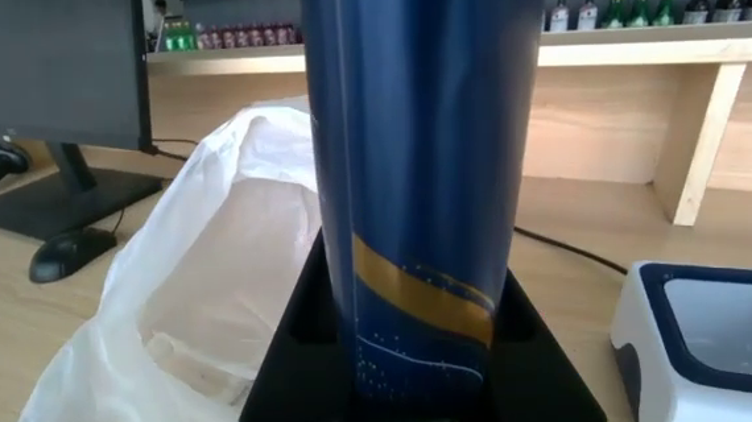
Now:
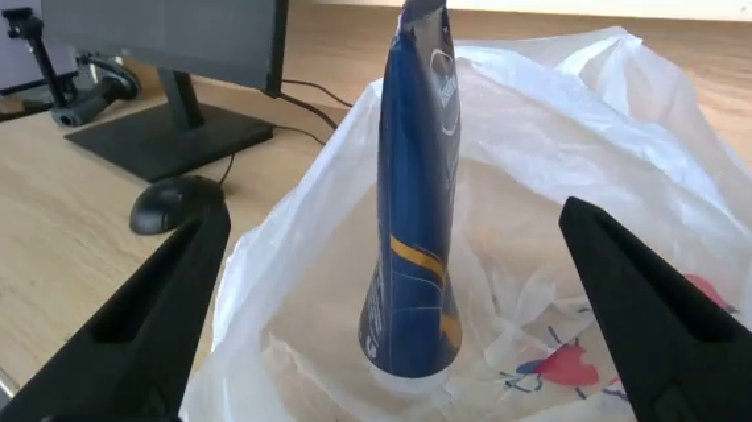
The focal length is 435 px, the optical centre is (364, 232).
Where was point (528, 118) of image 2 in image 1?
[312, 145]
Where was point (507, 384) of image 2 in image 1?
hidden
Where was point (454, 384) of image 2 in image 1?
hidden
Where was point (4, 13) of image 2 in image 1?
out of view
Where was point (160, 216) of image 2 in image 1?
[57, 265]
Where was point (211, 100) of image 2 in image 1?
[103, 164]
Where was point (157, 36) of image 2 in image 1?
[40, 115]
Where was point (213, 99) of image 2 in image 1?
[104, 163]
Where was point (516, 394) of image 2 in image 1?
hidden
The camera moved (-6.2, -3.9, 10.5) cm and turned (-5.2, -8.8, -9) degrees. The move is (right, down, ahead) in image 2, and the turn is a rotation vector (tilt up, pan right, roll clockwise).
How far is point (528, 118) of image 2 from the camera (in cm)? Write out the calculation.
In image 1: (312, 145)
Lens distortion: small
Corrected for the turn = (312, 145) rotated by (5.2, 8.8, 9) degrees = (396, 102)
Disparity in x = 396 - 528 = -132 px
Pixels from centre = 396 - 364 = 32 px
Depth = (focal length * move right - pixels from centre * move ahead) / disparity = (435 * (-6.2) - 32 * 10.5) / (-132) = (-2697 - 336) / (-132) = -3033 / (-132) = 23.0 cm
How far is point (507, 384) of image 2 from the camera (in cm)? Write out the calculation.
In image 1: hidden, so can't triangulate
Estimated depth ≈ 23.6 cm
